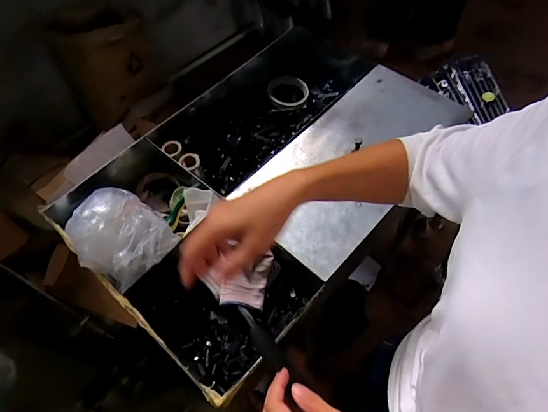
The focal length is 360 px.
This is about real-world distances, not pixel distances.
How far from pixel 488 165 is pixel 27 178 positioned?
1.799m

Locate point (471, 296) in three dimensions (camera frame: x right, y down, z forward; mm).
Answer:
(142, 65, 254)

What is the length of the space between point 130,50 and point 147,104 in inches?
11.05

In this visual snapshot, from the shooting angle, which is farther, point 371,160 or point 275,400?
point 371,160

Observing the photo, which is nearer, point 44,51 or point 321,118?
point 321,118

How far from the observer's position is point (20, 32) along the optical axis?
1.456 m

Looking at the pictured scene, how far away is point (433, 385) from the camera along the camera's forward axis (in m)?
0.291

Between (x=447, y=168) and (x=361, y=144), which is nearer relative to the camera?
(x=447, y=168)

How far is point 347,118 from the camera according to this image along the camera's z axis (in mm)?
636

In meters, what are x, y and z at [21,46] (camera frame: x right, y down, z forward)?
(-0.979, -0.622, 1.471)

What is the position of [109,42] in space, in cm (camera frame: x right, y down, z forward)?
(-65.6, -65.0, 149.3)

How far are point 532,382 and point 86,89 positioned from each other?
5.699 ft

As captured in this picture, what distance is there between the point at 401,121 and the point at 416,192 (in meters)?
0.287

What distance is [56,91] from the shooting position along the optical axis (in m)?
1.621

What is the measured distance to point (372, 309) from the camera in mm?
1386

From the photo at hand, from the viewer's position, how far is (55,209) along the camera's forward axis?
0.630 meters

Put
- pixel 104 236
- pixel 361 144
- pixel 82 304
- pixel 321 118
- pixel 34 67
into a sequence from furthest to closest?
1. pixel 34 67
2. pixel 82 304
3. pixel 321 118
4. pixel 361 144
5. pixel 104 236

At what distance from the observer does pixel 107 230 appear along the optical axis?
47.1cm

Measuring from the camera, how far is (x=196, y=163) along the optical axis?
0.636 meters

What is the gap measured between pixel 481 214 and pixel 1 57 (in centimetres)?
175.9

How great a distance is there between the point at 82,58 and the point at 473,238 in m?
1.583

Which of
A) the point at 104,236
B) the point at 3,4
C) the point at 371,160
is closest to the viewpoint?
the point at 371,160

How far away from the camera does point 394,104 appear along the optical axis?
0.642 meters
